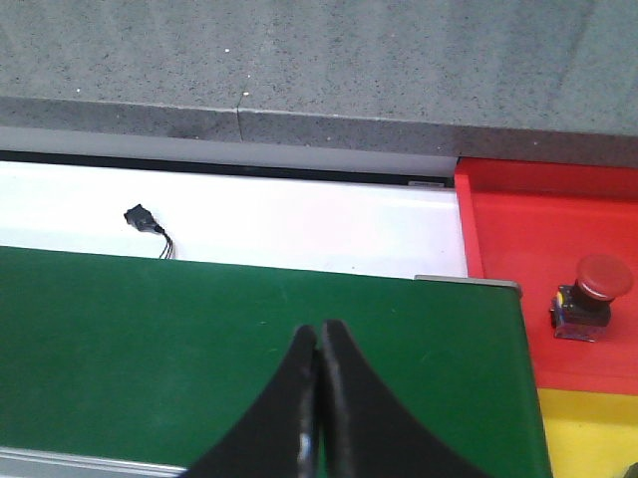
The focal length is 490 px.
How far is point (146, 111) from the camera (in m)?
0.481
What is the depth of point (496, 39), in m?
0.550
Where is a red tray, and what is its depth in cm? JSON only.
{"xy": [532, 216], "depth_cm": 49.4}
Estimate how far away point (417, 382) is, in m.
0.317
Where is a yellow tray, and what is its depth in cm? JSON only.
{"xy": [590, 427], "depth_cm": 35.7}
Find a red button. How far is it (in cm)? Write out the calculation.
Position in the image: (605, 279)
Opposite edges: (605, 255), (605, 300)
Size in pixels = 300 - 255 = 45 px
True size ≈ 3.5 cm
Depth = focal length × true size / size in pixels = 490 × 3.5 / 45 = 38.1 cm
